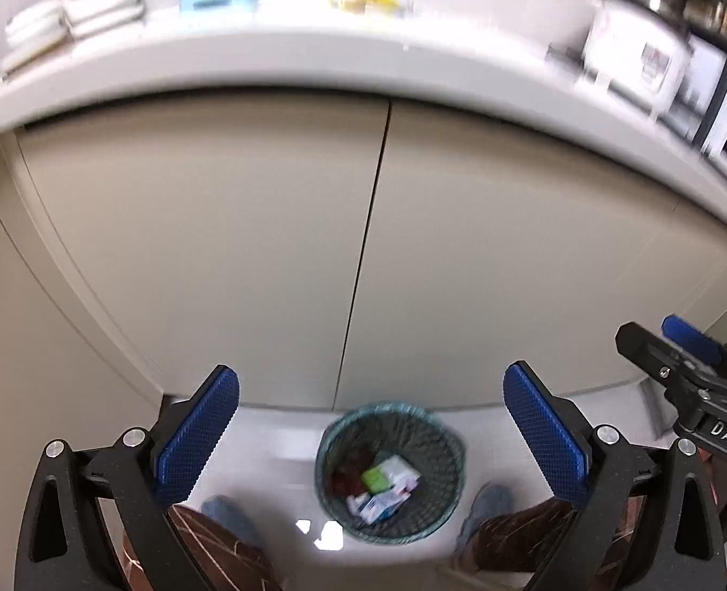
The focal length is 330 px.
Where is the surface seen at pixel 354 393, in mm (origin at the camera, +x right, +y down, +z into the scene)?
(-18, 197, 644)

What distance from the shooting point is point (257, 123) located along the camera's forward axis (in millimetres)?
213

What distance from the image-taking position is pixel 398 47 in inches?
6.22

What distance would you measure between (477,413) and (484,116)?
85.6 cm

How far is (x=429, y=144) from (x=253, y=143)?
138 mm

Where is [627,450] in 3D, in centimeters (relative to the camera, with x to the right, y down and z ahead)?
(6.3, 3.9, 5.4)

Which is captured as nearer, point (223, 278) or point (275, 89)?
point (275, 89)

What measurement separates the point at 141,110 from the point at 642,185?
48.5 cm

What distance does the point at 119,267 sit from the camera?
328mm

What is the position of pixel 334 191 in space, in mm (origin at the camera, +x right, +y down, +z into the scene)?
(-25, -88, 268)

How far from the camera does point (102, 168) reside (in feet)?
0.716

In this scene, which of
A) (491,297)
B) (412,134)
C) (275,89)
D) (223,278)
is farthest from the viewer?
(491,297)

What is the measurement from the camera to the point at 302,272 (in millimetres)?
351

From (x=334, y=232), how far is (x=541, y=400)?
0.254 meters

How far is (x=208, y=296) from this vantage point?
37.9 centimetres

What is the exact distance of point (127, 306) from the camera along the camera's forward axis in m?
0.394

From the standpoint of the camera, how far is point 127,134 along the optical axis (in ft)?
0.653

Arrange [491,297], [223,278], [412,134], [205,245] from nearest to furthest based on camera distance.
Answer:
[412,134] < [205,245] < [223,278] < [491,297]

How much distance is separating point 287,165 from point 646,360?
0.902ft

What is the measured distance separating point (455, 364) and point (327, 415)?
42.2 cm

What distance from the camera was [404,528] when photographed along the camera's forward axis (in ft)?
1.719

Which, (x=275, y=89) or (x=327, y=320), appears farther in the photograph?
(x=327, y=320)
